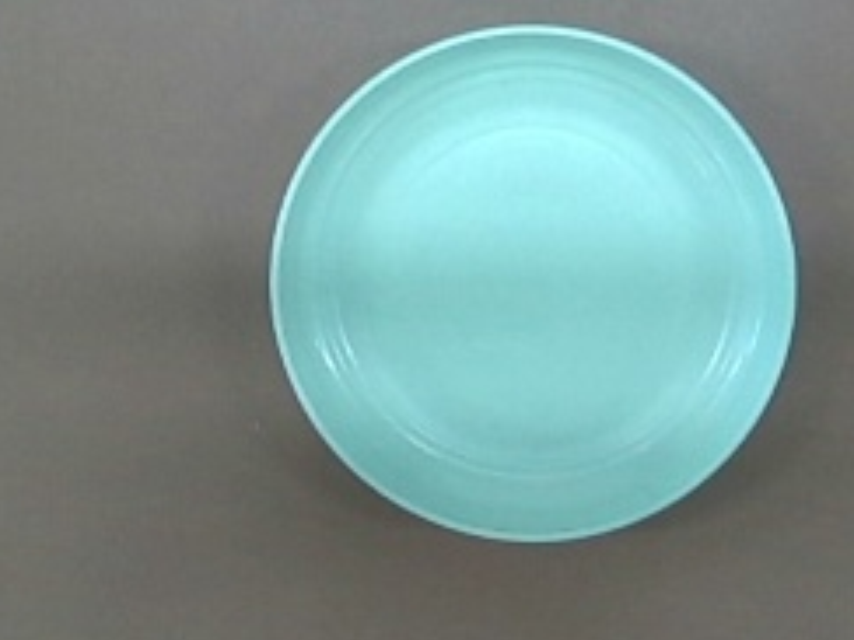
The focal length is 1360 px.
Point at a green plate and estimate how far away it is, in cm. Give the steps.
Location: (530, 250)
Opposite edges: (271, 285), (792, 285)
Size in pixels = 792 − 271 = 521 px
Physical size ≈ 19.6 cm
Depth = focal length × physical size ÷ size in pixels = 1360 × 19.6 ÷ 521 = 51.2 cm
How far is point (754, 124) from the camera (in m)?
0.525
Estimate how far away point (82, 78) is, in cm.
53.4
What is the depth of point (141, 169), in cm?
53.8
